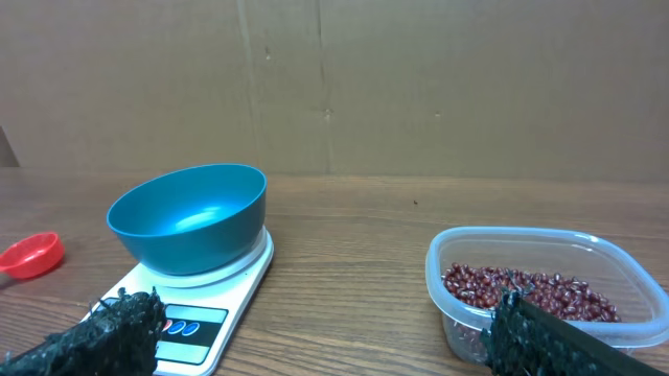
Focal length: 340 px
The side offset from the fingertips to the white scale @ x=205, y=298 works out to 12.7 centimetres to the left.
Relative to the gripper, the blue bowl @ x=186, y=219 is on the left.
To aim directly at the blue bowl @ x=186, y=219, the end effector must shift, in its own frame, down.
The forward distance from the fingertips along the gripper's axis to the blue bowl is 30.4 centimetres.
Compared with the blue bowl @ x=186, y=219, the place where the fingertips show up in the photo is lower.
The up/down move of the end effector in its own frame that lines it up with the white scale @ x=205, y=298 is 16.9 centimetres down.
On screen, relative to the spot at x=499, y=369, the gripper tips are higher.
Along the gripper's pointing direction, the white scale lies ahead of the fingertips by 18.7 centimetres.
